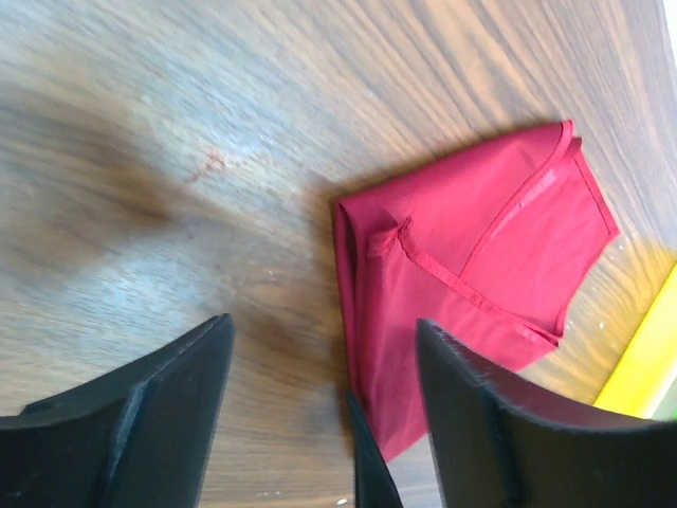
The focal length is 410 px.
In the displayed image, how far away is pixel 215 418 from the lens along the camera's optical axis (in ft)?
0.42

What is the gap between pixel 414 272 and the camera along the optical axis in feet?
0.89

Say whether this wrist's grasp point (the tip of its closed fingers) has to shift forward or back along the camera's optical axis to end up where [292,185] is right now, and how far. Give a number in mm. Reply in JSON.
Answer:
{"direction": "forward", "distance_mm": 53}

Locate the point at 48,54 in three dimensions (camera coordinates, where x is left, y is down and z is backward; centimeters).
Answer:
(9.7, -6.6, -13.4)

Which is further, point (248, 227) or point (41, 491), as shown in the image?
point (248, 227)

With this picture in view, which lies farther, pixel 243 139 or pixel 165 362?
pixel 243 139

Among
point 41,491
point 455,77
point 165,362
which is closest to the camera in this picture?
point 41,491

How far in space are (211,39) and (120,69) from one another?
0.116 feet

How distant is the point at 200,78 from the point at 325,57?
0.189 ft

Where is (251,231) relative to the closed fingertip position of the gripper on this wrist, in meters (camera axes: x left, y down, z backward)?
(0.037, -0.037, -0.049)

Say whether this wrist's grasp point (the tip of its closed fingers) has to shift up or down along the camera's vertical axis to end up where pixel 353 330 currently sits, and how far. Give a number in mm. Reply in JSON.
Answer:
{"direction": "down", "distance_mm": 21}

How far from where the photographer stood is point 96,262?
16.5 cm

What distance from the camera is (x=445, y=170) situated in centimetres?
23.8

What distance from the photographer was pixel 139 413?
0.08 m

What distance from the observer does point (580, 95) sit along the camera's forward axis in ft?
1.00

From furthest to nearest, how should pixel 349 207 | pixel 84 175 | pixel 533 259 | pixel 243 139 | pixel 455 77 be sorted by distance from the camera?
pixel 533 259, pixel 455 77, pixel 349 207, pixel 243 139, pixel 84 175

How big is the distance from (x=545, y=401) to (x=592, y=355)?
545 millimetres

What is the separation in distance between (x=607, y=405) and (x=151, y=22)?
2.319 feet

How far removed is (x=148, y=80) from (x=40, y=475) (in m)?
0.14

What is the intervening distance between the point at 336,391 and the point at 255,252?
4.84 inches

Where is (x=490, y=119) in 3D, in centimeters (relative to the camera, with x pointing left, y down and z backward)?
(-9.2, -8.8, -26.1)

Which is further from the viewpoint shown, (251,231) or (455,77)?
(455,77)

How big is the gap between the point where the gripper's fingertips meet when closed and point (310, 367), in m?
0.12

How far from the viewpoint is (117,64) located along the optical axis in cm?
14.5

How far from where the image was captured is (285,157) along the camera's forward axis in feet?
0.63

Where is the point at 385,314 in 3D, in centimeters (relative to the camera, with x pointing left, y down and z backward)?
(-2.6, 3.7, -26.6)

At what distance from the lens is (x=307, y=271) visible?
0.23m
